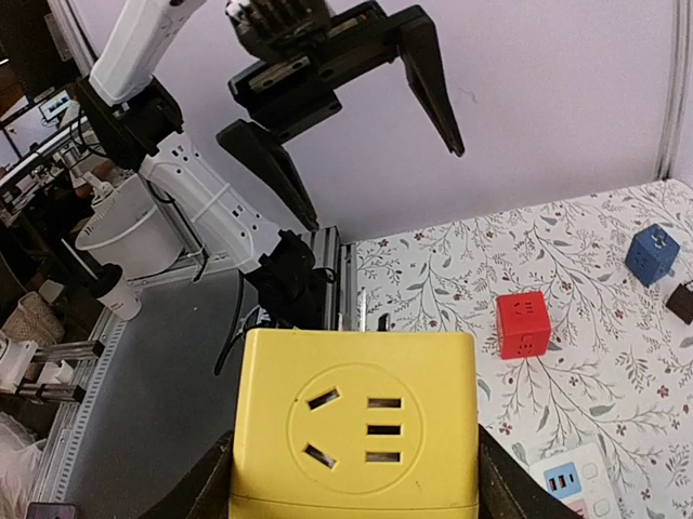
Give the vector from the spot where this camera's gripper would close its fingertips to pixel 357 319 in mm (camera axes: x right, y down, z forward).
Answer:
(13, 39, 446)

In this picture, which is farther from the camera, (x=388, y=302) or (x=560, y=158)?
(x=560, y=158)

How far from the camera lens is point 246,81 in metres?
0.195

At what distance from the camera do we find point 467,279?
535mm

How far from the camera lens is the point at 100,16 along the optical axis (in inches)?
16.55

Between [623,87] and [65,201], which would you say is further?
[65,201]

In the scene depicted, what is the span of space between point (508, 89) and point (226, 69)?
0.455 m

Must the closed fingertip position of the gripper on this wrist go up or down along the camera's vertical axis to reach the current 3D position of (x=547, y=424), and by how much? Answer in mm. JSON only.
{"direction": "down", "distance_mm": 136}

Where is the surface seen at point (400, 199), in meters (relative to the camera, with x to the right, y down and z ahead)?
(0.096, -0.107, 0.673)

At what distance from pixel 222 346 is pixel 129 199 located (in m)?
0.630

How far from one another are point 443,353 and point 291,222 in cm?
65.1

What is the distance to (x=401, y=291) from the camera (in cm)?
55.7

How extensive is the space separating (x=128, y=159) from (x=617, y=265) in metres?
0.687

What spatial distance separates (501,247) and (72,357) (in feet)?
2.926

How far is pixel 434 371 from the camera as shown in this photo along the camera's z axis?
81 millimetres

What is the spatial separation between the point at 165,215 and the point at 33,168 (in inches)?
13.01

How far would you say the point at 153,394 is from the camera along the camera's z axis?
52.7cm

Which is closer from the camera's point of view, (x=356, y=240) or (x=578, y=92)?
(x=578, y=92)

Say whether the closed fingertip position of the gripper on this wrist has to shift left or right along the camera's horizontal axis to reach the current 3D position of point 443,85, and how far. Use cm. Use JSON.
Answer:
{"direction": "right", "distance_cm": 5.0}

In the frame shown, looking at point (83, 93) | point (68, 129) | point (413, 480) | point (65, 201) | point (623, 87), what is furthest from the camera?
point (65, 201)

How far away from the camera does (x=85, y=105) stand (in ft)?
1.066

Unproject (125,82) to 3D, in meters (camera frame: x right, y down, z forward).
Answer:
(-0.230, -0.180, 0.303)

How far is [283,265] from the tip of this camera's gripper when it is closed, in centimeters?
37.5

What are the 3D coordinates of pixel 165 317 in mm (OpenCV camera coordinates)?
(-363, 119, 665)

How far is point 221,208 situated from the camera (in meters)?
0.420

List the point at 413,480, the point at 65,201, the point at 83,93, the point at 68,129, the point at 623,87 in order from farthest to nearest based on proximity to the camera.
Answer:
the point at 65,201, the point at 68,129, the point at 623,87, the point at 83,93, the point at 413,480

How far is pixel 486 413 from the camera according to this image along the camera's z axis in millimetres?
380
